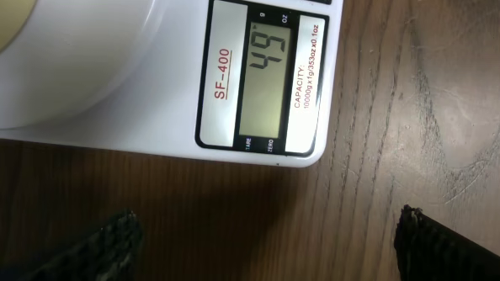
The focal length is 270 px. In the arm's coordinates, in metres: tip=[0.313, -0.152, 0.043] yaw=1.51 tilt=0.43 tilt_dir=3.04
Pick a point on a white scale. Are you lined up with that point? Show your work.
White scale: at (110, 71)
Going straight down, the gripper lands at: (267, 189)
Gap right in the image ≈ -0.063 m
Gap up in the image ≈ 0.056 m
Image right, in the arm's axes = (cos(yaw), sin(yaw)) = (cos(1.51), sin(1.51)) = (0.061, 0.998)
Image up, in the arm's axes = (-sin(yaw), cos(yaw)) = (-0.998, 0.061)
Move = gap right × image right + gap up × image up = -0.063 × (0.061, 0.998) + 0.056 × (-0.998, 0.061) = (-0.060, -0.059) m
New position = tip + move = (0.313, -0.152) + (-0.060, -0.059) = (0.253, -0.211) m
Length of the move = √((-0.060)² + (-0.059)²) = 0.084 m
Lined up (within 0.02 m)? 0.084 ≥ 0.02, so no
